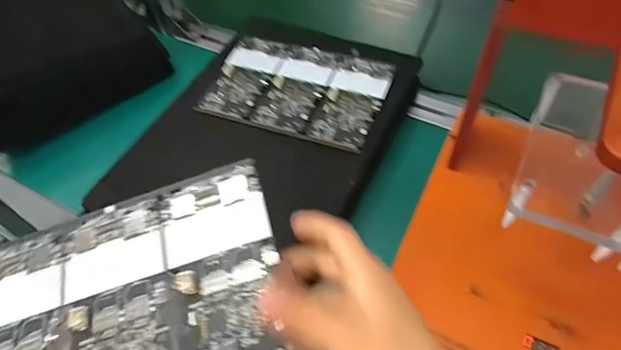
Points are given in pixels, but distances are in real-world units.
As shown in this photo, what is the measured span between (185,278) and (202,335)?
3.4 centimetres

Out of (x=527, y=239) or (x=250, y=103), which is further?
(x=250, y=103)

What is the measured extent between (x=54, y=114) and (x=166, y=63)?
0.161m

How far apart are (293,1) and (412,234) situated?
821 millimetres

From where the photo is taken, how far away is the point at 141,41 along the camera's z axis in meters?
0.593

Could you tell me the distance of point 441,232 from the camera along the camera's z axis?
36.1 centimetres

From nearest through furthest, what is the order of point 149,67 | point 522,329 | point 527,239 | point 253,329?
point 253,329 → point 522,329 → point 527,239 → point 149,67

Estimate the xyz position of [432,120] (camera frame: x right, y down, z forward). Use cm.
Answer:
(15.5, -6.9, 53.4)

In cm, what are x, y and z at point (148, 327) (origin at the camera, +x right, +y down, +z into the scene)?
(-9.6, 9.0, 25.0)

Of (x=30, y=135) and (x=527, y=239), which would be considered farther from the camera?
(x=30, y=135)

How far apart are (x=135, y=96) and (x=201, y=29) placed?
152 mm

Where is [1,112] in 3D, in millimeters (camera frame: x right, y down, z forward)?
(-379, -77, 518)

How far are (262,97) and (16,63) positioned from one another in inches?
12.38

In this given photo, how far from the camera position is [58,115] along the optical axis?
55.9 centimetres

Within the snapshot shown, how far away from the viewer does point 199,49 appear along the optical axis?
26.25 inches

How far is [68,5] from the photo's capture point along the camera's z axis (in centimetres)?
60.2

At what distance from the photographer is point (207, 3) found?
35.93 inches

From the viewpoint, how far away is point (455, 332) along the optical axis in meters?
0.315

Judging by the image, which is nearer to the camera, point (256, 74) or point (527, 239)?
point (527, 239)

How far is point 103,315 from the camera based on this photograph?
0.257 metres

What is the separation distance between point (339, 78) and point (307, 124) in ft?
0.260

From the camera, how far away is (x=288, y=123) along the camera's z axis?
0.479 m

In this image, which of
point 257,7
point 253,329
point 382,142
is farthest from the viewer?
point 257,7
